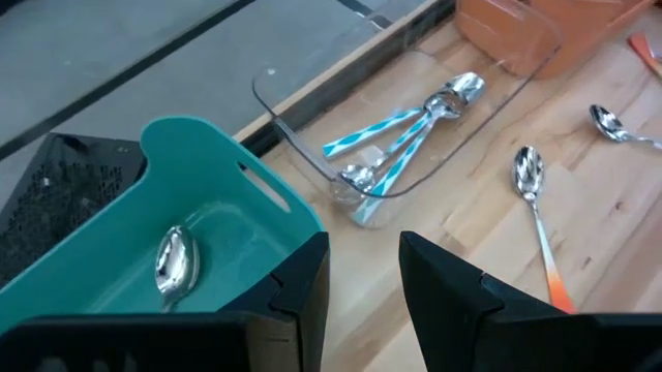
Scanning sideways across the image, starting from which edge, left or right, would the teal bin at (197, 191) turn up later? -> Right
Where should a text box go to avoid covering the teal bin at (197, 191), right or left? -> Right
